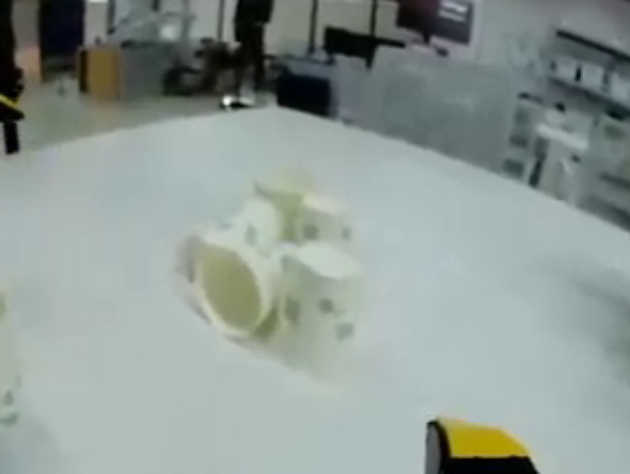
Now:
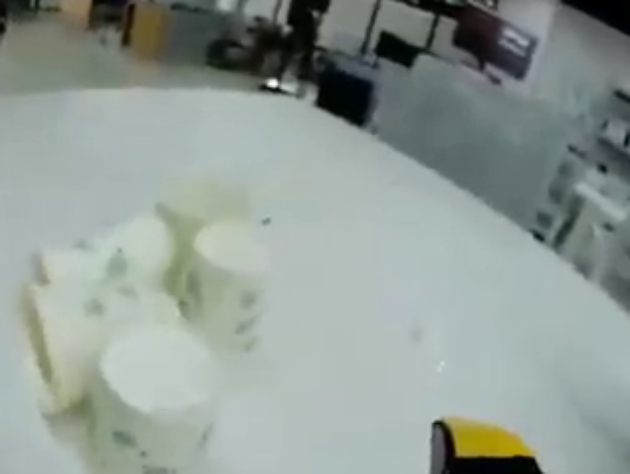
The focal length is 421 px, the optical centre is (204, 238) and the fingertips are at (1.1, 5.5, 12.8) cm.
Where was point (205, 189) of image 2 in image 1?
[283, 171]
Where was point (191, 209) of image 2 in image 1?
[283, 186]
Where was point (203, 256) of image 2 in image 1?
[315, 210]
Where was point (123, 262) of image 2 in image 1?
[254, 234]
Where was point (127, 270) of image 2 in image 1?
[257, 240]
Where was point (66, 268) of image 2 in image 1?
[223, 241]
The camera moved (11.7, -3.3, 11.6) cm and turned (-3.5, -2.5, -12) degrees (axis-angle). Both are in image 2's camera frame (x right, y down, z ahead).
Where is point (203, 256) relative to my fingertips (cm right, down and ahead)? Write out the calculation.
Match in image 1: (315, 210)
Lens distortion: small
Corrected for the turn = (315, 210) rotated by (3.5, 2.5, 12) degrees = (341, 210)
Disparity in x = 341 − 203 = 138 px
Pixels from centre = 341 − 204 = 137 px
Depth = (focal length × move right − pixels from centre × move ahead) ÷ disparity = (421 × 11.7 − 137 × 11.6) ÷ 138 = (4925.7 − 1589.2) ÷ 138 = 3336.5 ÷ 138 = 24.2 cm
Right of the camera = (x − centre x) × depth ÷ focal length = (203 − 204) × 24.2 ÷ 421 = -0.1 cm
Down from the camera = (y − centre y) × depth ÷ focal length = (256 − 238) × 24.2 ÷ 421 = 1.0 cm
Offset = (right, down, depth) − fingertips = (-0.1, 1.0, 24.2) − (1.1, 5.5, 12.8) = (-1.2, -4.5, 11.4) cm
Between the fingers? no
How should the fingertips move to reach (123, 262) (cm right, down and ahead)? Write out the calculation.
Match in image 1: (254, 234)
Lens distortion: small
Corrected for the turn = (254, 234) rotated by (3.5, 2.5, 12) degrees = (275, 221)
Disparity in x = 275 − 123 = 152 px
Pixels from centre = 275 − 204 = 71 px
Depth = (focal length × move right − pixels from centre × move ahead) ÷ disparity = (421 × 11.7 − 71 × 11.6) ÷ 152 = (4925.7 − 823.6) ÷ 152 = 4102.1 ÷ 152 = 27.0 cm
Right of the camera = (x − centre x) × depth ÷ focal length = (123 − 204) × 27.0 ÷ 421 = -5.2 cm
Down from the camera = (y − centre y) × depth ÷ focal length = (262 − 238) × 27.0 ÷ 421 = 1.5 cm
Offset = (right, down, depth) − fingertips = (-5.2, 1.5, 27.0) − (1.1, 5.5, 12.8) = (-6.3, -4.0, 14.2) cm
Between the fingers? no
